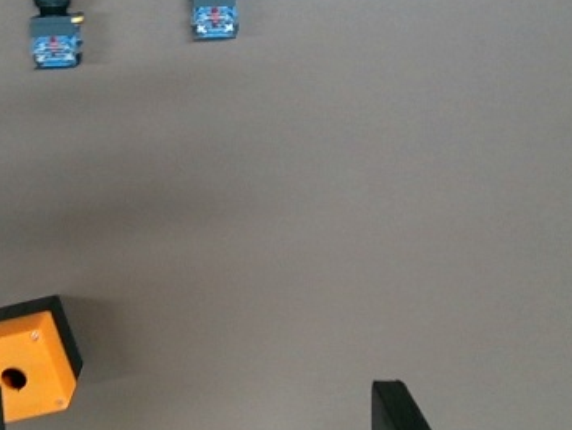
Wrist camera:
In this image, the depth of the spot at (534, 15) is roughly 51.7 cm.
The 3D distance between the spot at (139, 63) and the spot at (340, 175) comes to 19.5 cm.
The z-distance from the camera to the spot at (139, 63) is 49.8 cm.
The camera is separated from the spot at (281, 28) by 50.0 cm.
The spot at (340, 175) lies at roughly 54.8 cm from the camera.
